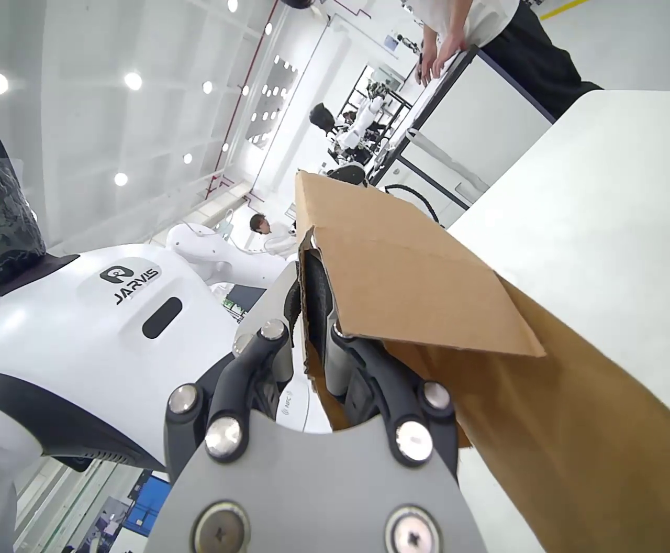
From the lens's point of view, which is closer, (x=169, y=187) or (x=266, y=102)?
(x=169, y=187)

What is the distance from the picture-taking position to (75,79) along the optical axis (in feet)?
9.632

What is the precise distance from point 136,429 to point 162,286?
17.0 cm

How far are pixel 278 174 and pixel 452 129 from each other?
6875mm

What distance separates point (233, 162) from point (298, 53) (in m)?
3.250

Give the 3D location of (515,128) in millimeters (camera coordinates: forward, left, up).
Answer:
(723, -597, 444)

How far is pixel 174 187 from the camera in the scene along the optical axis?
5749mm

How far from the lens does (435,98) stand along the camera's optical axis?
0.734 m

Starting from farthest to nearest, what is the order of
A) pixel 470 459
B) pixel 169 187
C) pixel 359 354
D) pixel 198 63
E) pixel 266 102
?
pixel 266 102 > pixel 169 187 > pixel 198 63 > pixel 470 459 > pixel 359 354

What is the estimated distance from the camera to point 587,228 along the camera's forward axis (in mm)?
356

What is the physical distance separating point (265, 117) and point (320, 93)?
1.566 m

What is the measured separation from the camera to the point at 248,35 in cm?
544.5

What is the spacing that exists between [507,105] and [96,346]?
1.078m

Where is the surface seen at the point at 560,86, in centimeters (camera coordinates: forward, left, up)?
(72.3, -77.9, 60.7)

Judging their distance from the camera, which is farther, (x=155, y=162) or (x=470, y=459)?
(x=155, y=162)

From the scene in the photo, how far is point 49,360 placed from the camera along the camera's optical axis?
0.241m

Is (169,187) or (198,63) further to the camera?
(169,187)

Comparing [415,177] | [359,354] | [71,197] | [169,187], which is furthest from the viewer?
[169,187]

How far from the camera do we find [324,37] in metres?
5.774

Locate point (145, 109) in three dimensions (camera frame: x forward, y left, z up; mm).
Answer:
(4144, 3067, 2796)

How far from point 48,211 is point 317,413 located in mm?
5116

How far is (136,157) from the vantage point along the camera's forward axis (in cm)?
442.7

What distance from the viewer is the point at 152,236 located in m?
5.660
